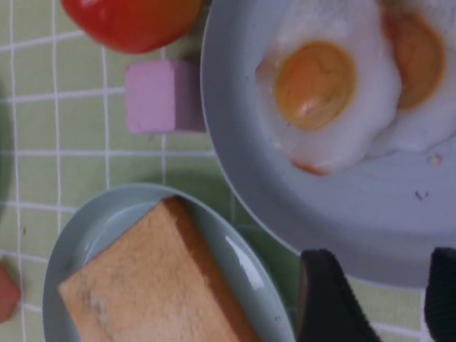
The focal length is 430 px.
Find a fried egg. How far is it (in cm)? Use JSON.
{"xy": [328, 80], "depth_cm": 19.4}
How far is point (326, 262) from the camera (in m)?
0.102
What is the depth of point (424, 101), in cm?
18.2
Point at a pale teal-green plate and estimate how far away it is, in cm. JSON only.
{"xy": [106, 216], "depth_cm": 28.0}
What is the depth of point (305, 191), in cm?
21.5
